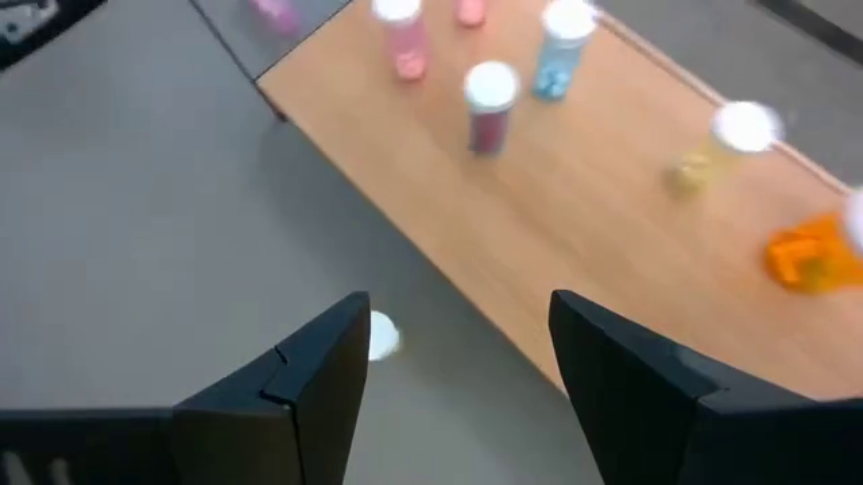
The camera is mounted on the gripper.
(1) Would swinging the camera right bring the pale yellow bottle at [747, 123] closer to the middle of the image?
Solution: Yes.
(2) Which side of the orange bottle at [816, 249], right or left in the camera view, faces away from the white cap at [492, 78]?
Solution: Right.
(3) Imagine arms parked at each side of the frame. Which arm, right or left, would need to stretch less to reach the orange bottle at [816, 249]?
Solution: Right.
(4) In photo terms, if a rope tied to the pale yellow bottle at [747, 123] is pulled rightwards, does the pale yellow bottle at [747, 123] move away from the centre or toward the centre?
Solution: Away from the centre.
